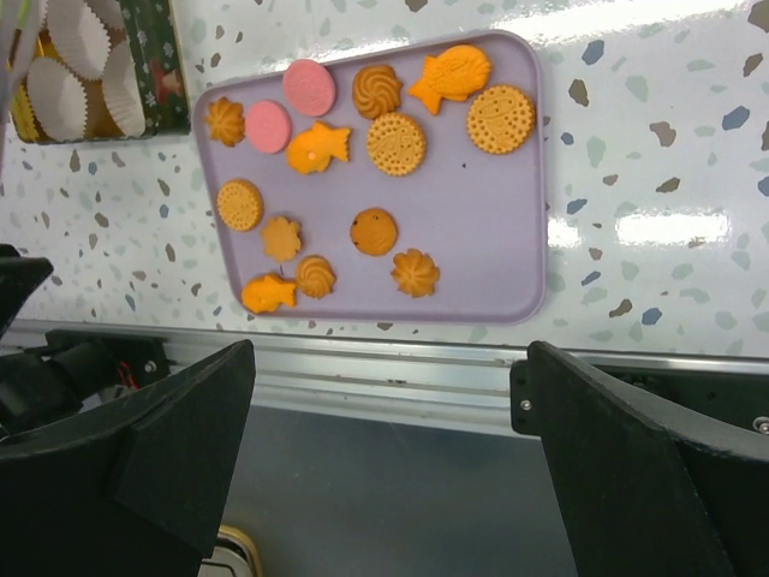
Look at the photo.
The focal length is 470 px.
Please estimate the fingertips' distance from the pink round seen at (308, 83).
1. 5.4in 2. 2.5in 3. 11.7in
3

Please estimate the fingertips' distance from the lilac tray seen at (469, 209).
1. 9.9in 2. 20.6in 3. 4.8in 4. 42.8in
1

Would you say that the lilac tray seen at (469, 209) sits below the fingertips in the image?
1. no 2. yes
1

